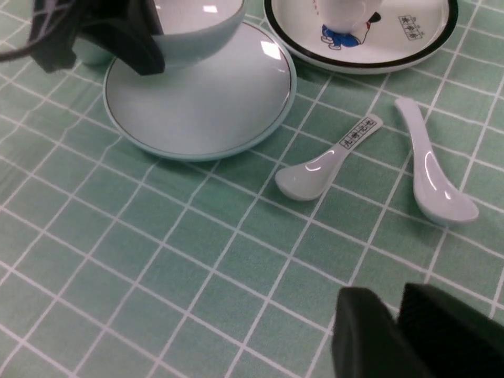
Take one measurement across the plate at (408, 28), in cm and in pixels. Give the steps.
True span ≈ 16.3 cm
Edge pixels: (276, 37), (449, 37)
Span in the image = 449 - 276 = 173 px
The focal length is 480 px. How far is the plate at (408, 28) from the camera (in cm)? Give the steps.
Distance from the camera = focal length × true span / span in the image = 480 × 16.3 / 173 = 45.2 cm
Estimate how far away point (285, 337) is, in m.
0.347
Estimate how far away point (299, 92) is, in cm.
46.3
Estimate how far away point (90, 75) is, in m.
0.492
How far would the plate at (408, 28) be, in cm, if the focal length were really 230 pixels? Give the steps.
Distance from the camera = focal length × true span / span in the image = 230 × 16.3 / 173 = 21.7 cm
